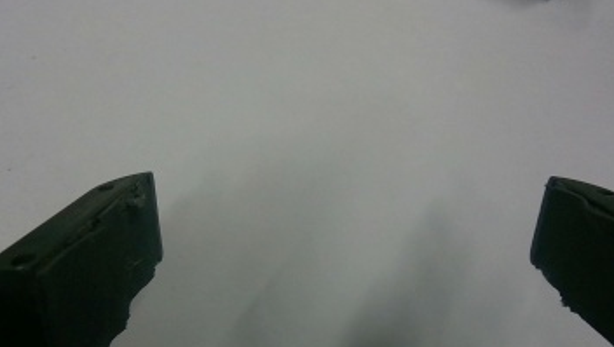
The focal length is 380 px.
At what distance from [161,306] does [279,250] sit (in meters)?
0.04

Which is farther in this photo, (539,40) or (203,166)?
(539,40)

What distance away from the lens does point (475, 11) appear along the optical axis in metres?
0.21

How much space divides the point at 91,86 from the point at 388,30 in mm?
151

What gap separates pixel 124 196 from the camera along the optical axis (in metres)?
0.08

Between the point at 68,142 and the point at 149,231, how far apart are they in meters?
0.10

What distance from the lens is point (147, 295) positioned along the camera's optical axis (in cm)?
12.7

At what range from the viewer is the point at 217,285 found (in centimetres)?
13.0

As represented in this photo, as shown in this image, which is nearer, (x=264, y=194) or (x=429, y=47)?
(x=264, y=194)

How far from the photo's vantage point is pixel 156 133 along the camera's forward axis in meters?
0.16

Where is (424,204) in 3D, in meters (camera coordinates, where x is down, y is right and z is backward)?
(0.012, 0.046, -0.149)

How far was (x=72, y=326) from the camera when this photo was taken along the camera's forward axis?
61 millimetres

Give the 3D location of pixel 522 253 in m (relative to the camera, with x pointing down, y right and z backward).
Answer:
(0.030, 0.080, -0.139)

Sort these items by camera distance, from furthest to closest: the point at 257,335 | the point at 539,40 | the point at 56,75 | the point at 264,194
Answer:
the point at 539,40
the point at 56,75
the point at 264,194
the point at 257,335

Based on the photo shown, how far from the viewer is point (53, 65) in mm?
181

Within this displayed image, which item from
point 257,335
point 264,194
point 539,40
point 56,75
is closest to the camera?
point 257,335

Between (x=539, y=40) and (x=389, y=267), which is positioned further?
(x=539, y=40)

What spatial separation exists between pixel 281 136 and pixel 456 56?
0.339ft

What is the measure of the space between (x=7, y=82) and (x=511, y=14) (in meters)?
0.26

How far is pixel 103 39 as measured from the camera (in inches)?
7.55

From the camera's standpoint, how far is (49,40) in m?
0.19

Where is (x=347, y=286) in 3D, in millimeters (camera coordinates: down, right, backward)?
(39, 14, -131)

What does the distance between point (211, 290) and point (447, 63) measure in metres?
0.15
